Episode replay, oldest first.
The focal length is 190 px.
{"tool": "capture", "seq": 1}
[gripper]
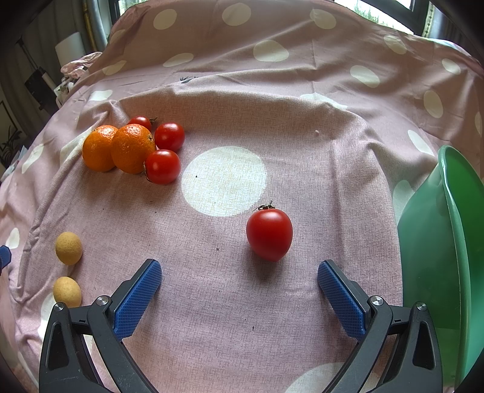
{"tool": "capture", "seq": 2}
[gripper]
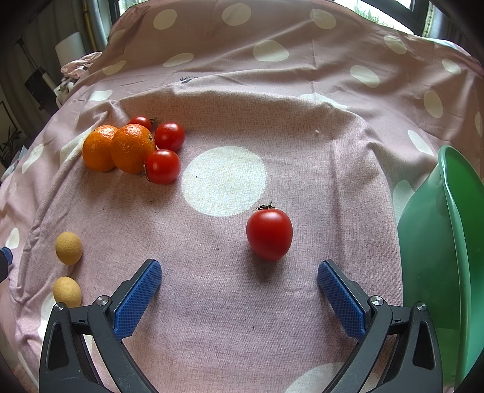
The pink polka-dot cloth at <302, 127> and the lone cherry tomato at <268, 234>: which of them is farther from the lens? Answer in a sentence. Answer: The pink polka-dot cloth is the farther one.
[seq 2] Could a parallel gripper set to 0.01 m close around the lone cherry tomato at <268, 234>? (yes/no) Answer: No.
